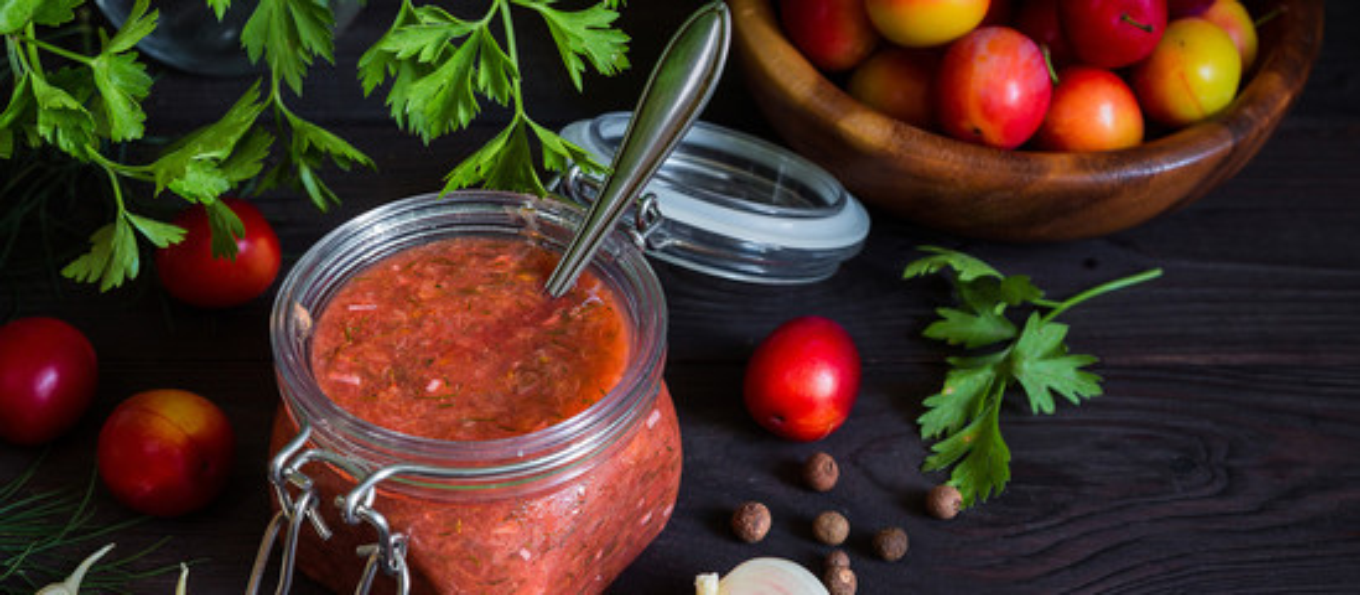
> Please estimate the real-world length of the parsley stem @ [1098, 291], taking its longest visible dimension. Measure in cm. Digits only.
3.6
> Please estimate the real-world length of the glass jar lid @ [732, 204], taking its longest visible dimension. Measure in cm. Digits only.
8.8
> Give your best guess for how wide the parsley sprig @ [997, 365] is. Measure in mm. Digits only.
51
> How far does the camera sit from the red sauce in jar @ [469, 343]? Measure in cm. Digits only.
51.2
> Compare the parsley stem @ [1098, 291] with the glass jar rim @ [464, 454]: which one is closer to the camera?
glass jar rim
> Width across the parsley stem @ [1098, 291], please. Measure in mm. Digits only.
2
